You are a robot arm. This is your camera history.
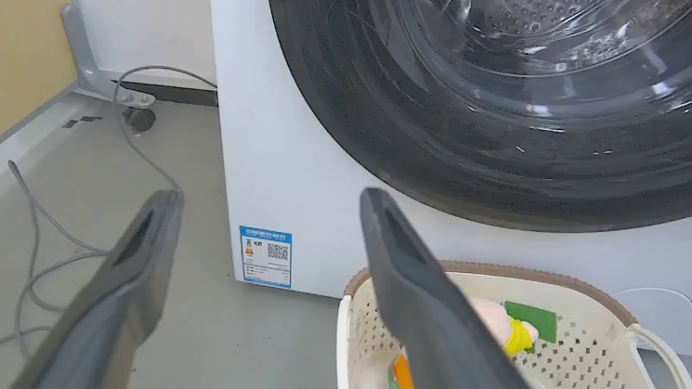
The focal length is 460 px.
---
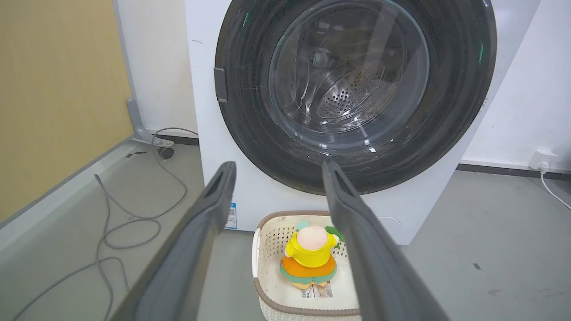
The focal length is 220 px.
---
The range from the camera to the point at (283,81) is 47 cm.
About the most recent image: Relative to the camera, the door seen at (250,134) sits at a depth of 47 cm.
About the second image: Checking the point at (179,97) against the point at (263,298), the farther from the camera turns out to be the point at (179,97).
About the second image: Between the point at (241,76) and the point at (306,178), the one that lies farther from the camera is the point at (306,178).
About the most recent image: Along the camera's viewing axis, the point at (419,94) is 44 cm out.
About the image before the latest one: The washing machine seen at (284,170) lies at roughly 51 cm from the camera.
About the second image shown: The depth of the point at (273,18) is 36 cm.
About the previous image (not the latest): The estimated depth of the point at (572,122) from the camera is 45 cm.
